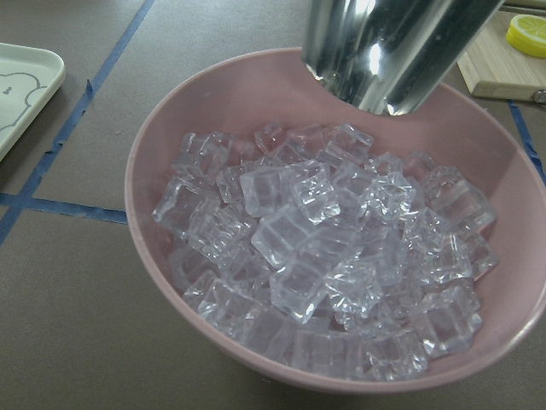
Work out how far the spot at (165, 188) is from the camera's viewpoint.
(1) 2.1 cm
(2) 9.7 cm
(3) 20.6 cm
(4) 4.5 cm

(3) 20.6 cm

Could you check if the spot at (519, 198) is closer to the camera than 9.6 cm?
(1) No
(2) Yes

(1) No

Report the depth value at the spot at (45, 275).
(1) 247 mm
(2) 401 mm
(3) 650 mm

(1) 247 mm

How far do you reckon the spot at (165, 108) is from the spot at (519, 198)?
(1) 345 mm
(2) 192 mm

(2) 192 mm

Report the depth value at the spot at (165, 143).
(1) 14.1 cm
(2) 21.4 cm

(2) 21.4 cm

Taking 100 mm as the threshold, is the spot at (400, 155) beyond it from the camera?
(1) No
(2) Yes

(2) Yes

